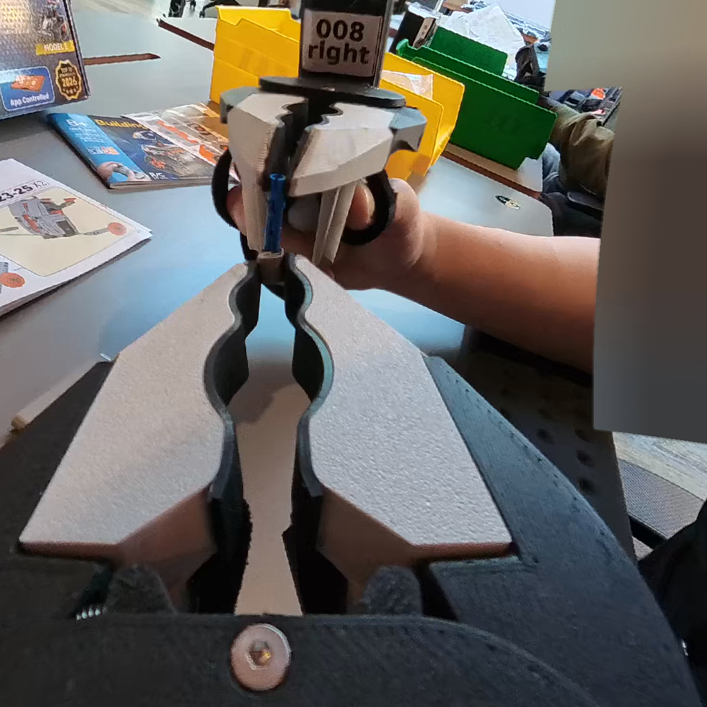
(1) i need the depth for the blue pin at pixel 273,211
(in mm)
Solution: 140
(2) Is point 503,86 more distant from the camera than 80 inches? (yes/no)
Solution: no
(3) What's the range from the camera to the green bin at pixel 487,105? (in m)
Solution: 0.836
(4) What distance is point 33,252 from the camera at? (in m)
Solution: 0.268
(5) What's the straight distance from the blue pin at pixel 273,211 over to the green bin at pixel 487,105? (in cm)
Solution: 82.6
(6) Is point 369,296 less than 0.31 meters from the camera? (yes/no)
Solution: no
